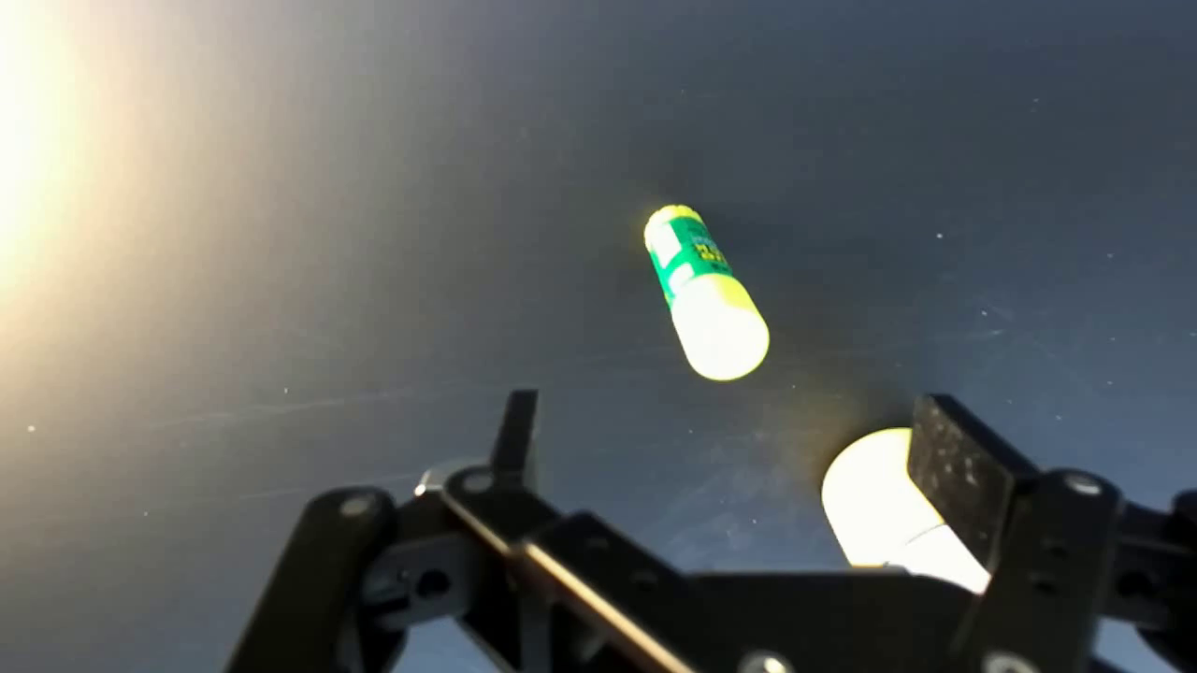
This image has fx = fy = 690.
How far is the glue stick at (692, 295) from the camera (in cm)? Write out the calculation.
Actual size ≈ 2.9 cm
Edge pixels: (668, 305), (736, 278)
Size in pixels = √((736 − 668)² + (305 − 278)²) = 73 px
Depth = focal length × actual size ÷ size in pixels = 690 × 2.9 ÷ 73 = 27.4 cm
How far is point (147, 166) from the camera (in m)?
0.318
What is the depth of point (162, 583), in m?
0.444
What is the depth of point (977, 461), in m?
0.131
